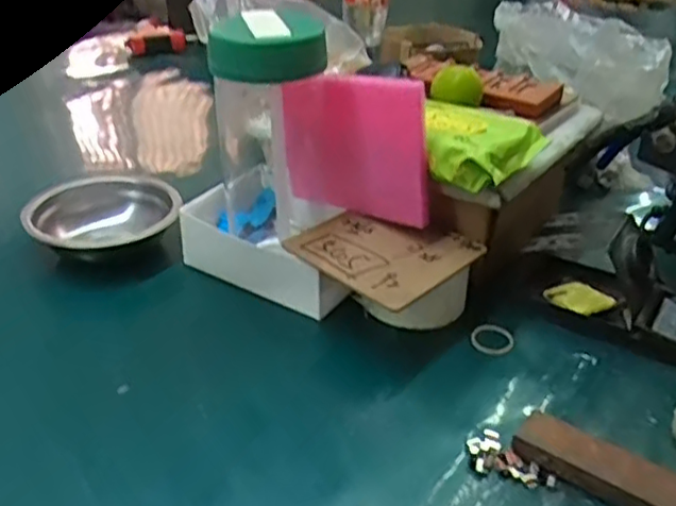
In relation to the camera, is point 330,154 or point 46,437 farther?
point 330,154

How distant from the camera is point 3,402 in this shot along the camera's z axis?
0.455 metres

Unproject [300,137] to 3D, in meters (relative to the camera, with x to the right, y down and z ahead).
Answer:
(-0.030, -0.093, 0.568)

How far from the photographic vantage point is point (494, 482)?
406mm

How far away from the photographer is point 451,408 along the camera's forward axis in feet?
1.535

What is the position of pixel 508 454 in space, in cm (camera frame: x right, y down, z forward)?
(10.0, 11.9, 41.6)

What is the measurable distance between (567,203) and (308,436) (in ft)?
1.621

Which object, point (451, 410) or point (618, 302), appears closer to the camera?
point (451, 410)

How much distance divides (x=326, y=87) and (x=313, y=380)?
21.6 cm

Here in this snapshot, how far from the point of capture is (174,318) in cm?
54.0

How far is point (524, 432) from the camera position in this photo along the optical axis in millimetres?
417

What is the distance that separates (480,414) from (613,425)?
0.084 metres

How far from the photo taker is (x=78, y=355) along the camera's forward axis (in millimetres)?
499

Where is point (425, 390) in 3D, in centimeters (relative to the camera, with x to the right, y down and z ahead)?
(6.0, 9.4, 48.5)

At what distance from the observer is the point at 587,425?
1.483 feet

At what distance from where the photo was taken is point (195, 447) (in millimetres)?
423

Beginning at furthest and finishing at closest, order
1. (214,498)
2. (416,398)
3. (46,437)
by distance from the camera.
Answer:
(416,398) → (46,437) → (214,498)

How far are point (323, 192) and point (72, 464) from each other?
28.4 centimetres

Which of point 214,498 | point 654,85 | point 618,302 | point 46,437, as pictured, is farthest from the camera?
point 654,85

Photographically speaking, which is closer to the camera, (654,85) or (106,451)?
(106,451)

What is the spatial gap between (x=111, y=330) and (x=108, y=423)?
4.09 inches

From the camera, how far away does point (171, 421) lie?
0.444 m

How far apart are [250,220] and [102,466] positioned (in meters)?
0.283
